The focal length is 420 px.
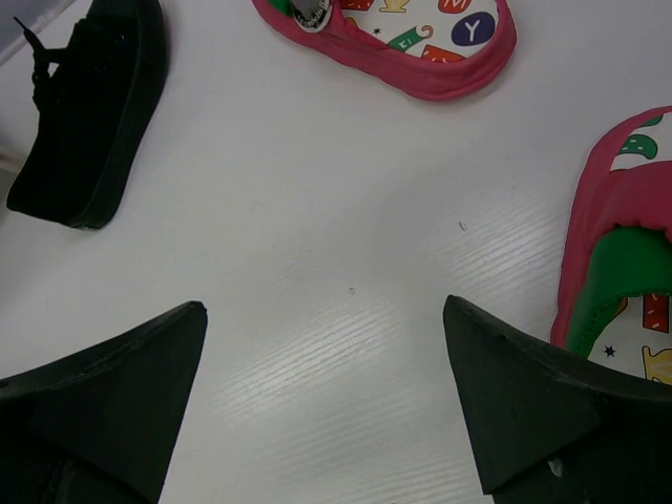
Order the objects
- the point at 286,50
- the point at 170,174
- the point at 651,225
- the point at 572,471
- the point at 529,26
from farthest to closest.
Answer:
1. the point at 170,174
2. the point at 286,50
3. the point at 529,26
4. the point at 651,225
5. the point at 572,471

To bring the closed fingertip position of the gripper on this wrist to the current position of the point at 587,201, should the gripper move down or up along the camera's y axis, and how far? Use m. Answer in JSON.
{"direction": "up", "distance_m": 0.051}

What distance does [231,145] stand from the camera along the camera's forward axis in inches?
14.42

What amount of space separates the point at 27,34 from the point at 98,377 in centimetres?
40.4

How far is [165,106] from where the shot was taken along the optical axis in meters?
0.40

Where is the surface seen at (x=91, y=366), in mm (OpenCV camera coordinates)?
(-52, 23, 86)

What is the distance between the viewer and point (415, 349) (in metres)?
0.28

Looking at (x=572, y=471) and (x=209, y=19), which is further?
(x=209, y=19)

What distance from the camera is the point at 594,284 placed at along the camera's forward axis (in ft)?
0.61

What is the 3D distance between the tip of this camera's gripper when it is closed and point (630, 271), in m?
0.13

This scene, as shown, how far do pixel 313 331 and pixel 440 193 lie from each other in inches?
5.39

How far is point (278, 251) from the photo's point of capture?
13.11 inches

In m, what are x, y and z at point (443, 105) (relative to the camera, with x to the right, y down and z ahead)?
(0.077, -0.110, 0.303)

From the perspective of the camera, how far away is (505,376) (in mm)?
94

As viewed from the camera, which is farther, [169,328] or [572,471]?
[169,328]

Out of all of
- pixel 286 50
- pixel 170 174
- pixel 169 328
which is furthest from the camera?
pixel 170 174

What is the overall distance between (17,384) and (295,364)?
245 millimetres

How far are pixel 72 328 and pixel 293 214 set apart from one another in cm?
25.5

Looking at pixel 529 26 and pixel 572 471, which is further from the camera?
pixel 529 26

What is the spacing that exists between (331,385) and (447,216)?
0.15 m

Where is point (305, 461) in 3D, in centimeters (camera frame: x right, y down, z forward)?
(-2.4, 14.9, 29.8)

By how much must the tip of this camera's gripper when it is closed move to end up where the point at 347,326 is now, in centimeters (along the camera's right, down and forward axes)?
(1.2, 3.3, 15.4)

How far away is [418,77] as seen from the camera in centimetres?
28.5

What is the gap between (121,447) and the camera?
91 mm

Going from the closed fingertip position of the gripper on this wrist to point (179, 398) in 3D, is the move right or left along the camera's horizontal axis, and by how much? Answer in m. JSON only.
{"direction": "left", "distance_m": 0.042}

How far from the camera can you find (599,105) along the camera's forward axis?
266 mm
